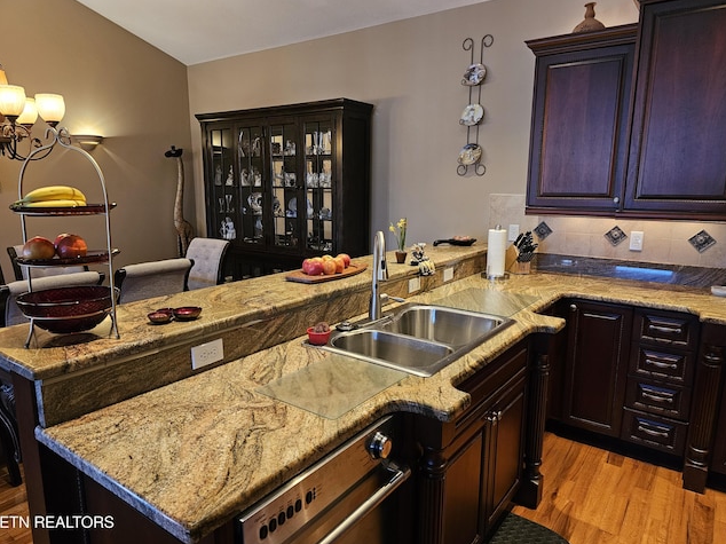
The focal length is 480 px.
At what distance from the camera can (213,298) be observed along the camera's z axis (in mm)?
1839

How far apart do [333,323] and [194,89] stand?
4364 millimetres

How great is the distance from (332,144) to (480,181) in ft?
3.94

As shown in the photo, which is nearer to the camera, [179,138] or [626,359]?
[626,359]

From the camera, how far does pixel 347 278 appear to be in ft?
7.30

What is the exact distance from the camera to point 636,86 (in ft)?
8.44

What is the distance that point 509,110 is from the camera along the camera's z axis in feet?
11.2

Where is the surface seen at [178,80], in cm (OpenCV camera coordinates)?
(-203, -210, 533)

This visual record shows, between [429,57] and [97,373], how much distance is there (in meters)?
3.33

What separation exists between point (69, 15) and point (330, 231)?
315 centimetres

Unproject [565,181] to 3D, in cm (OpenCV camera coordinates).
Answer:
(121, -54, 289)

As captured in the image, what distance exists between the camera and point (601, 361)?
267 cm

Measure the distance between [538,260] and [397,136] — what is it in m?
1.51

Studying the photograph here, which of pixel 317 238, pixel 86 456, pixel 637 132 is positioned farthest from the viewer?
pixel 317 238

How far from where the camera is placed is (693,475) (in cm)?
240

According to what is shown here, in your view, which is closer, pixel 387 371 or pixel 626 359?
pixel 387 371

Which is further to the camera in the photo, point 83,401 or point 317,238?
point 317,238

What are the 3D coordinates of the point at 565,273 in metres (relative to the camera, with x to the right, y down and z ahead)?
(1.37, 0.01, 3.28)

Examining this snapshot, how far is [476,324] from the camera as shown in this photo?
2.22 m

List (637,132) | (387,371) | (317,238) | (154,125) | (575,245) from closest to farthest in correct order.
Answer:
(387,371)
(637,132)
(575,245)
(317,238)
(154,125)

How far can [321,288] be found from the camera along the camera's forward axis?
2.04m

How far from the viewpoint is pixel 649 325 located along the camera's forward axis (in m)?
2.51

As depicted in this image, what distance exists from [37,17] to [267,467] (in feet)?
16.1
